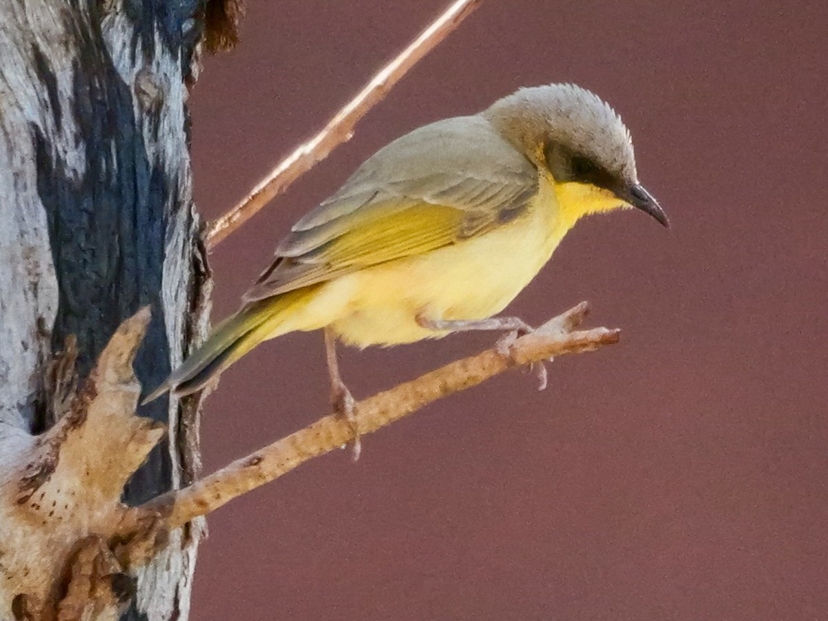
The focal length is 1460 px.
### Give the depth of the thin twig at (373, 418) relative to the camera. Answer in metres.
Roughly 0.372 metres.

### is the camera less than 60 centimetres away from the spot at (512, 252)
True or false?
True.

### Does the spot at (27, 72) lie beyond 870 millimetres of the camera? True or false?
False.

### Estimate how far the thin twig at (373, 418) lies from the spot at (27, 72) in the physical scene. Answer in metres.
Roughly 0.126 metres.

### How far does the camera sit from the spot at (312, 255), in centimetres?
Roughly 40.7 centimetres.

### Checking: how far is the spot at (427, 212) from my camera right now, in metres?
Roughly 0.433 metres.

